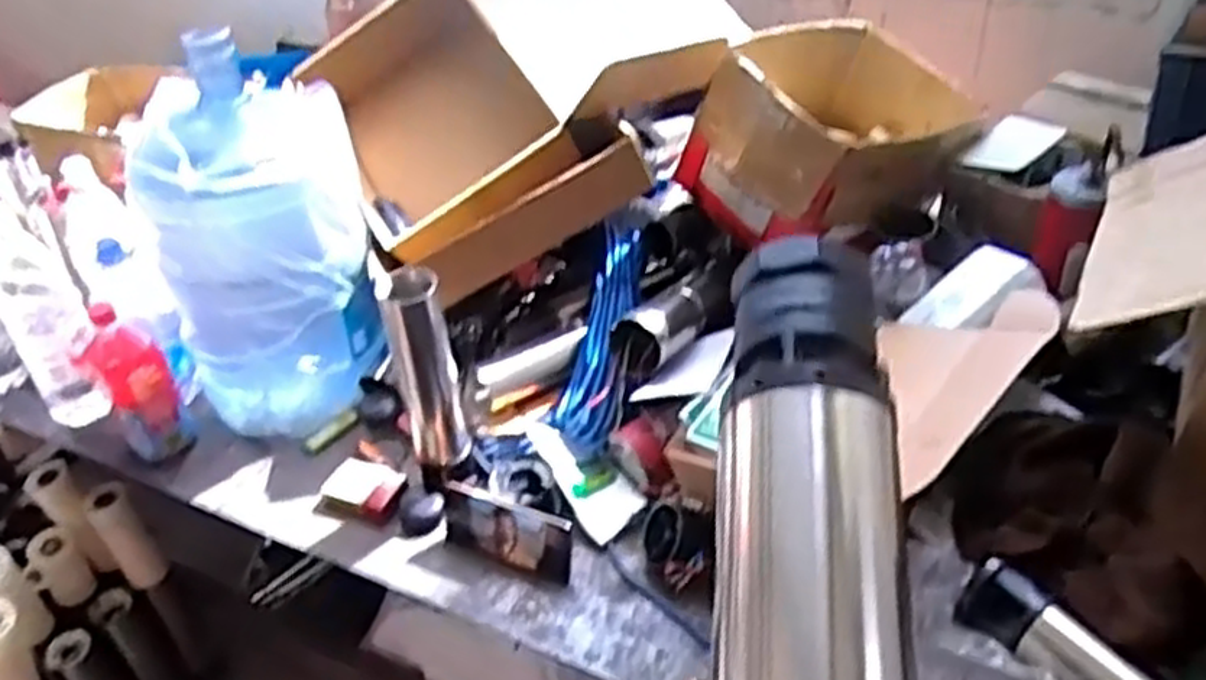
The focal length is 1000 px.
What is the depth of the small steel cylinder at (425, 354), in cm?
113.2
